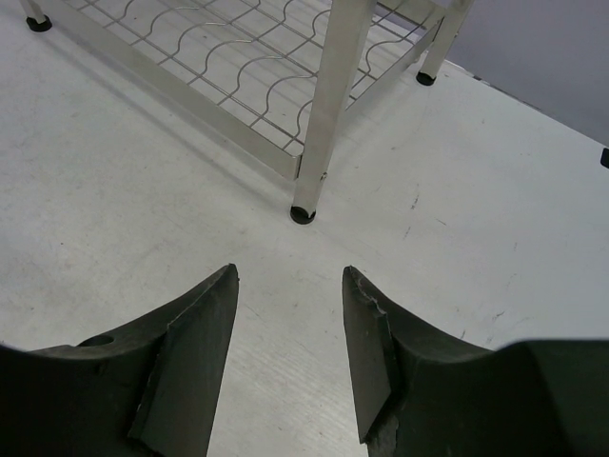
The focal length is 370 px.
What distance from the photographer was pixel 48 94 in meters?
0.38

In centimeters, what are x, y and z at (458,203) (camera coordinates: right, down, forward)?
(15.6, -3.1, 37.9)

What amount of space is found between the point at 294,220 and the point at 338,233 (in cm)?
4.2

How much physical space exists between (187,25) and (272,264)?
1.100 feet

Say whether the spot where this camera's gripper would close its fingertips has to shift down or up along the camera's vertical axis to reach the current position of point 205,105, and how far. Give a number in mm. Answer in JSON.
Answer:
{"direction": "up", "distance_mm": 123}

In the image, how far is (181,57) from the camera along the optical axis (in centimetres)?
42.8

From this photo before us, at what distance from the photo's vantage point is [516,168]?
1.356ft

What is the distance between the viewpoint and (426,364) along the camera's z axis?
0.168ft

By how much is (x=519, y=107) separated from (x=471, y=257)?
243 millimetres

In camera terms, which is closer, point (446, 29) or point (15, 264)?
point (15, 264)

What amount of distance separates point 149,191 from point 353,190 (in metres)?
0.19

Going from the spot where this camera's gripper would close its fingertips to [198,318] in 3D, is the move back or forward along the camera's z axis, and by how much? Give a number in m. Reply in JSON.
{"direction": "back", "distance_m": 0.053}

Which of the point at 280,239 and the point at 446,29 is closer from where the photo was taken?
the point at 280,239

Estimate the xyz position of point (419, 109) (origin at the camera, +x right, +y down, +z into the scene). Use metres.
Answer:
(0.135, -0.147, 0.439)

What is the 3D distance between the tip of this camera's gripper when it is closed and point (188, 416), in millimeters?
70

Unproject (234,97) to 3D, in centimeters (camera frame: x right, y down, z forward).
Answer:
(-7.7, -14.9, 40.6)

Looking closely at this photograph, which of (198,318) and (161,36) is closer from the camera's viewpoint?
(198,318)

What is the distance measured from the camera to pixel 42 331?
10.66 inches

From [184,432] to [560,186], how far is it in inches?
18.16

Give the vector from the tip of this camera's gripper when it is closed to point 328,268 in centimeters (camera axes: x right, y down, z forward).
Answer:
(2.7, 1.3, 17.6)

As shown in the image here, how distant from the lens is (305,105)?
40.8cm

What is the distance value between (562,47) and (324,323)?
43.6 cm

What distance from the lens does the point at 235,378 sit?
273mm

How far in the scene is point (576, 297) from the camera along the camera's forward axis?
343 mm

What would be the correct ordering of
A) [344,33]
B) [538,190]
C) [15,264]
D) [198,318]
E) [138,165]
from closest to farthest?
[198,318] → [344,33] → [15,264] → [138,165] → [538,190]

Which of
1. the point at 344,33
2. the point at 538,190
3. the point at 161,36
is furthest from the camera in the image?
the point at 161,36

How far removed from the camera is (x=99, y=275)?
11.65 inches
